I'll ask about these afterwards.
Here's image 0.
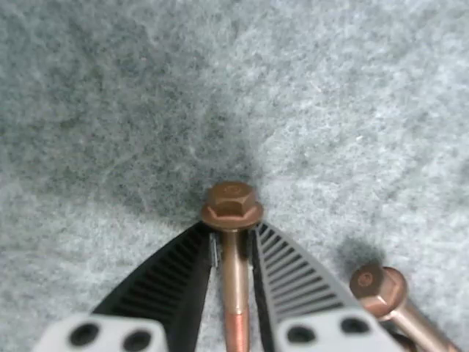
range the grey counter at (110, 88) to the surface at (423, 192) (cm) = 11.1
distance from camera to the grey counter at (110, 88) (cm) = 10.9
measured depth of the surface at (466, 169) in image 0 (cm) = 11.1
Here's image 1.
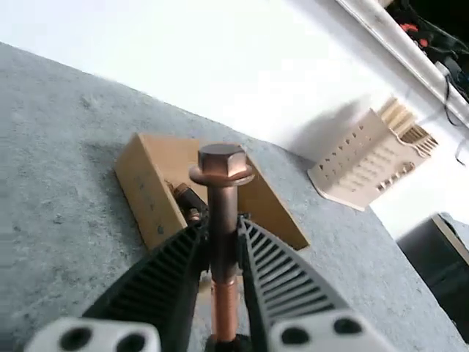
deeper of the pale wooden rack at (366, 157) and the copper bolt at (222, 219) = pale wooden rack
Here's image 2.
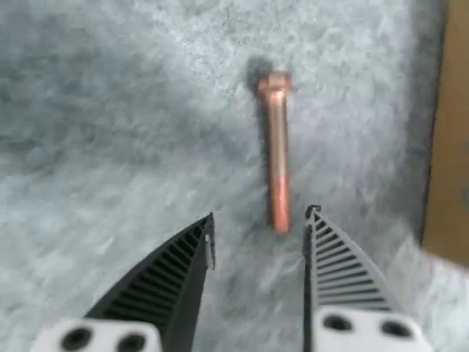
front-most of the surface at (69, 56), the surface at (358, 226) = surface at (69, 56)
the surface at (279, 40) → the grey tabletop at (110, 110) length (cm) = 9.3
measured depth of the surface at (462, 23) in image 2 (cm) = 18.7
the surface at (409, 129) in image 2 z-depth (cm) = 19.5
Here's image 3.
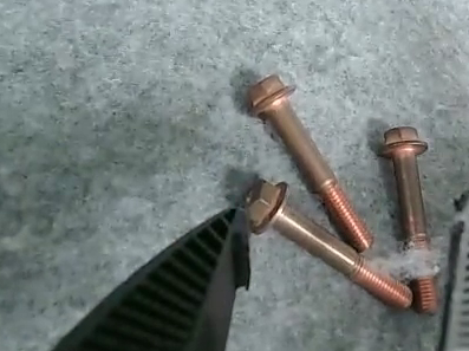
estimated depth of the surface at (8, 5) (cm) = 19.7
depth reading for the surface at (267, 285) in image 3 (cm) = 19.4
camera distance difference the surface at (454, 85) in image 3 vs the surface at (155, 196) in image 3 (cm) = 9.5
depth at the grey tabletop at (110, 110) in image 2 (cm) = 15.3
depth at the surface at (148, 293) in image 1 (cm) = 9.1
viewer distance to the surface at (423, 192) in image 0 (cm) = 11.3
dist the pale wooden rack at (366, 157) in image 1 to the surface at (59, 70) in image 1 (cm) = 48.8
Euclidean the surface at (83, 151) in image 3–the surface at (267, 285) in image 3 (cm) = 8.0
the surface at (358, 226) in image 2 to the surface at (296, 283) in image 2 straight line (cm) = 4.8
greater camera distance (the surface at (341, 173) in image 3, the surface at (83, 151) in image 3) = surface at (341, 173) in image 3
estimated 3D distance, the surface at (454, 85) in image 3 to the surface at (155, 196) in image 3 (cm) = 18.6
